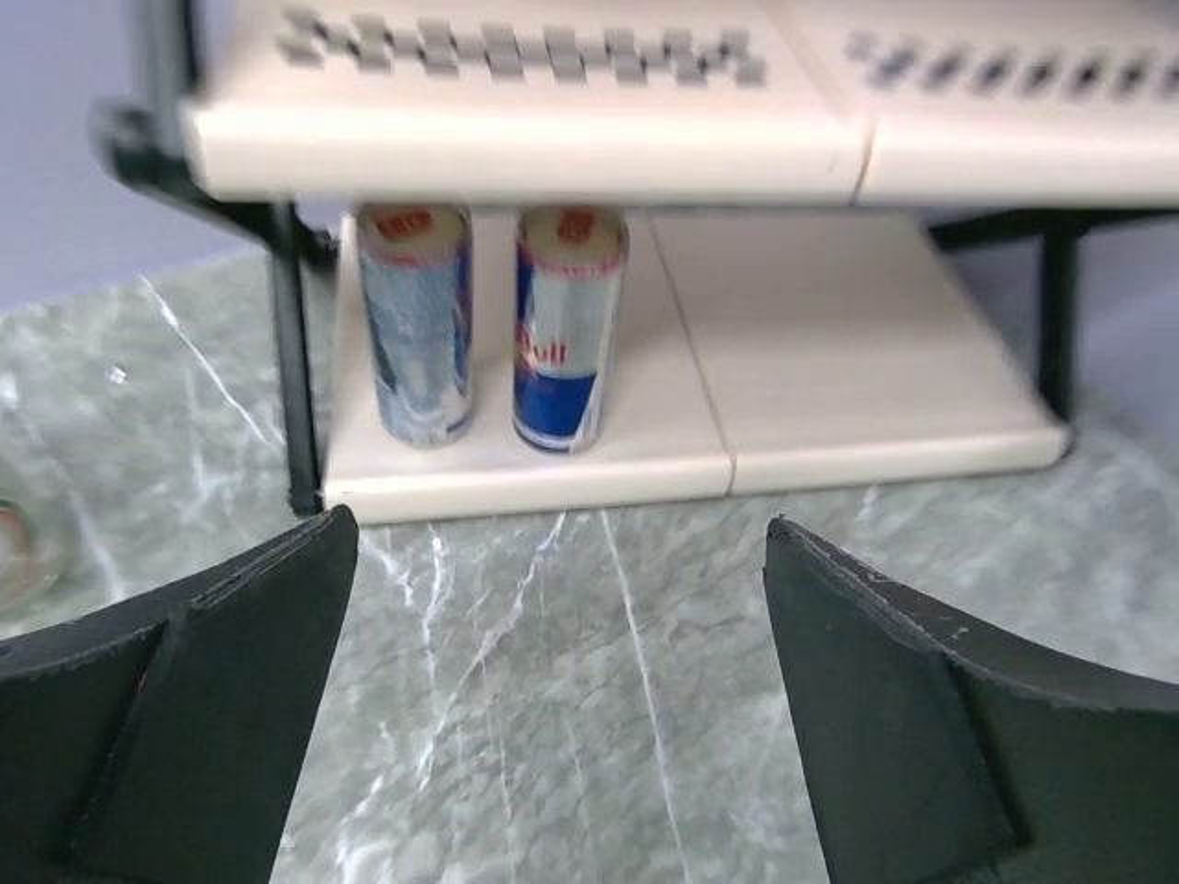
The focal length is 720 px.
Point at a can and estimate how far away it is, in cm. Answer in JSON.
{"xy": [571, 247], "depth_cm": 32.1}
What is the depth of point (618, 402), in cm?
44.4
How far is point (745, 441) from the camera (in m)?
0.435
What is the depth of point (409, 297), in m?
0.325
